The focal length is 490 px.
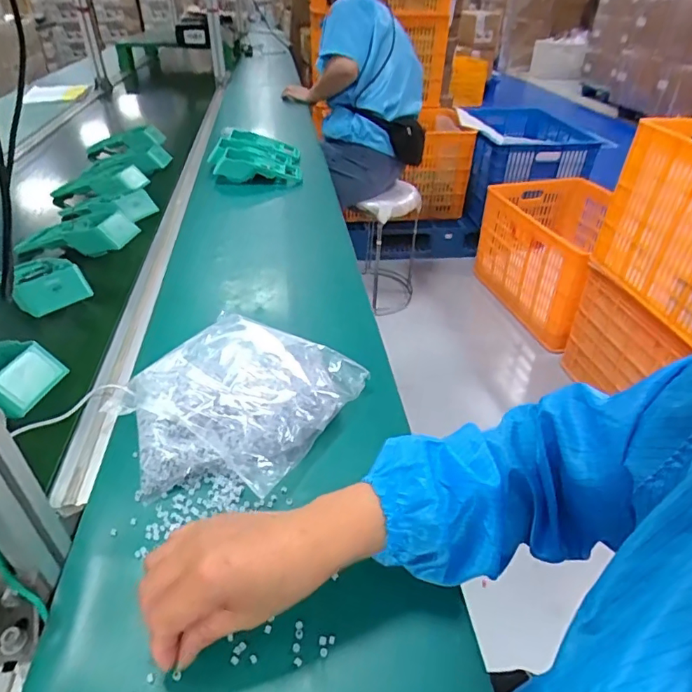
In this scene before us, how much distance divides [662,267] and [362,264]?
132.2 cm

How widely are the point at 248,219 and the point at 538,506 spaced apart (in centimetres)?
77.5

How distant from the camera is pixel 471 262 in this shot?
2376mm

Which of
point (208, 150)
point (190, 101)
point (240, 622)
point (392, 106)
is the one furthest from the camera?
point (190, 101)

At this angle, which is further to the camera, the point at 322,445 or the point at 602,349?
the point at 602,349

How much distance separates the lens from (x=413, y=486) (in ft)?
1.134

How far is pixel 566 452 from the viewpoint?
0.340 metres

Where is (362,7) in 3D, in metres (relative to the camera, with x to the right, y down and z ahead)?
(0.048, -0.993, 1.447)

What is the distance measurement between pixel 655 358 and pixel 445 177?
1227mm

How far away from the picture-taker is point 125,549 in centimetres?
39.3

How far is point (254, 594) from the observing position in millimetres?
307

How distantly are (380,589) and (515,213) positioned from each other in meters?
1.830

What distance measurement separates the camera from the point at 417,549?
0.352 metres

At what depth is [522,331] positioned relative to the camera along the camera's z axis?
199.6cm

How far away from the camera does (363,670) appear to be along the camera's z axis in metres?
0.332

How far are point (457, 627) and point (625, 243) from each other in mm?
1248

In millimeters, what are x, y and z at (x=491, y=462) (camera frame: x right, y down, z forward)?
(107, 86, 364)

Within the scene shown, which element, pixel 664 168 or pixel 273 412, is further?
pixel 664 168

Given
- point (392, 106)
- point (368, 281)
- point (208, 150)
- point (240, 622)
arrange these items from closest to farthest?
point (240, 622)
point (208, 150)
point (392, 106)
point (368, 281)

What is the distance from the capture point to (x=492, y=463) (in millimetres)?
364

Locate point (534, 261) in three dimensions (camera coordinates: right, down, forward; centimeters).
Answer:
(71.4, -32.0, 187.1)

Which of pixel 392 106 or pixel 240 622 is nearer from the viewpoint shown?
pixel 240 622

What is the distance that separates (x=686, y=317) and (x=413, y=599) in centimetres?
117.1
